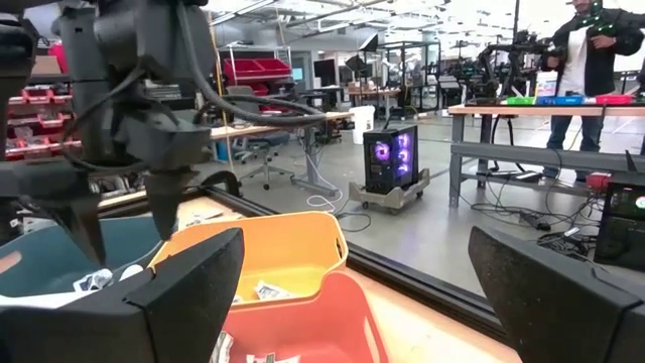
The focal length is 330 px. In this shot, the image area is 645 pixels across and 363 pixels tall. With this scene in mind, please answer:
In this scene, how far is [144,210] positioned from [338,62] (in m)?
4.70

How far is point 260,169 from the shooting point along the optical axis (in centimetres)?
392.7

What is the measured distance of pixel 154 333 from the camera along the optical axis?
0.06 meters

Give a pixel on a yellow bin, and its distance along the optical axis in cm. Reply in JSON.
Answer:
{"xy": [272, 251], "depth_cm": 44.5}

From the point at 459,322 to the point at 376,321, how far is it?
0.15 metres

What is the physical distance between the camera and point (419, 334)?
0.34 meters

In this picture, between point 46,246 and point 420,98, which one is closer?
point 46,246

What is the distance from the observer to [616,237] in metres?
1.74

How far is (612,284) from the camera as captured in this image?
65 millimetres

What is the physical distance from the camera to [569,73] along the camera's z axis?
211.7 cm

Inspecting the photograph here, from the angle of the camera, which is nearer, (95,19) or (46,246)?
(95,19)

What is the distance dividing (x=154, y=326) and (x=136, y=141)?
249 millimetres

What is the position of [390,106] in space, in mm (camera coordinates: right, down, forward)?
(1040, -1172, 5080)

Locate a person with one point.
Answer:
(591, 45)

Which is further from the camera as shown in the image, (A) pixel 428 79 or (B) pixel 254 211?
(A) pixel 428 79

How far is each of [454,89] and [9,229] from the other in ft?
15.63

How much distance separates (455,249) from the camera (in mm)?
2080

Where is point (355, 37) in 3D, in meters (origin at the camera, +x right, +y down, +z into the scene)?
(0.492, -2.244, 5.073)

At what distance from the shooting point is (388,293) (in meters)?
0.41
